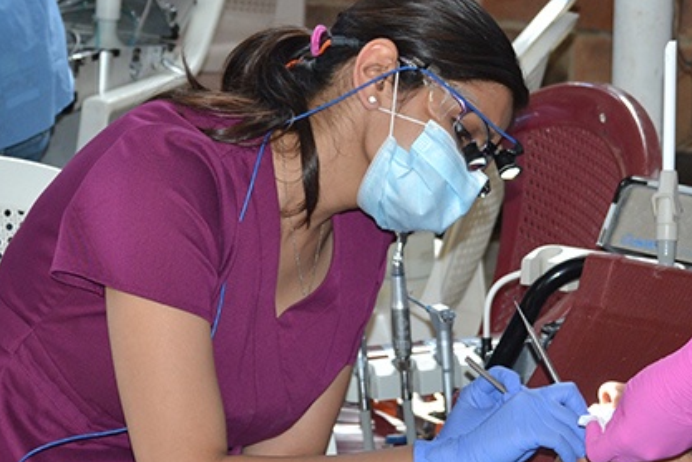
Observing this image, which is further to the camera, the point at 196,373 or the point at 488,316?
the point at 488,316

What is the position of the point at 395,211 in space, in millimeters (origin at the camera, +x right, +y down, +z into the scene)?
(52, -20, 1701)

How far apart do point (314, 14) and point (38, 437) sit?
279cm

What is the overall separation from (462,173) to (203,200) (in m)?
0.27

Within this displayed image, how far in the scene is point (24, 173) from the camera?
2080 mm

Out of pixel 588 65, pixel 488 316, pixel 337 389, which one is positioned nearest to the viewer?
pixel 337 389

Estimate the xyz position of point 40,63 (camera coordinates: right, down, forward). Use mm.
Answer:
(-478, -261, 2587)

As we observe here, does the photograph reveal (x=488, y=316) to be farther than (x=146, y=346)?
Yes

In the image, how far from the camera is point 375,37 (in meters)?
1.68

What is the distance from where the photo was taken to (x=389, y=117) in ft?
5.49

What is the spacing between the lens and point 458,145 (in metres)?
1.69

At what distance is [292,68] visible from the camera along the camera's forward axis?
1737 mm

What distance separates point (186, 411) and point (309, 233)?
0.94 ft

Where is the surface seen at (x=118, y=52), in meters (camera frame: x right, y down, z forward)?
(-0.42, -0.33, 3.02)

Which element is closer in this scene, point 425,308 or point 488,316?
point 425,308

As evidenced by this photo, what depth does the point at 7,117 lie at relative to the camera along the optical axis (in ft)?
8.37

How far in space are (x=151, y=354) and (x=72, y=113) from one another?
1.44 meters

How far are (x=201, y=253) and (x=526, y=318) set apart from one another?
15.6 inches

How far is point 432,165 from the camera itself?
1666mm

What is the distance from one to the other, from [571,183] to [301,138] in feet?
2.37

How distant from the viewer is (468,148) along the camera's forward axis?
5.55ft

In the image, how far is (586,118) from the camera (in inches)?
90.4

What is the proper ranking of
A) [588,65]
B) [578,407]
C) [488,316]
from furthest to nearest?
1. [588,65]
2. [488,316]
3. [578,407]
